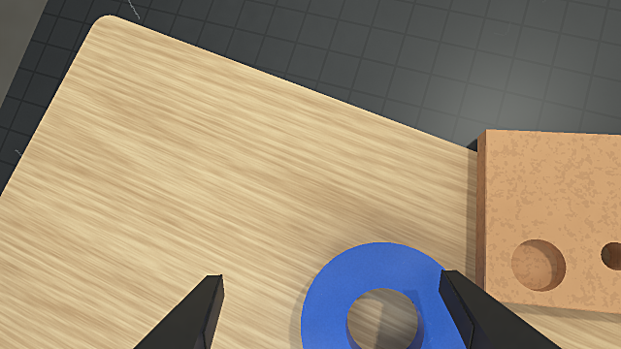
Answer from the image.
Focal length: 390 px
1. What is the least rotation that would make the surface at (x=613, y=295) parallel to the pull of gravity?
roughly 90 deg
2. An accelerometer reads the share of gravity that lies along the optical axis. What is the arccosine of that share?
roughly 13 deg
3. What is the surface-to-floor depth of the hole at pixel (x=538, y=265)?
roughly 0.8 centimetres
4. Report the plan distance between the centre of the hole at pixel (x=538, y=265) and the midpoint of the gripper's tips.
roughly 8.3 centimetres
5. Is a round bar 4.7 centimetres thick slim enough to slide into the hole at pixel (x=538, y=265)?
no
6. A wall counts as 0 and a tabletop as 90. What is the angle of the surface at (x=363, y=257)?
roughly 90 deg
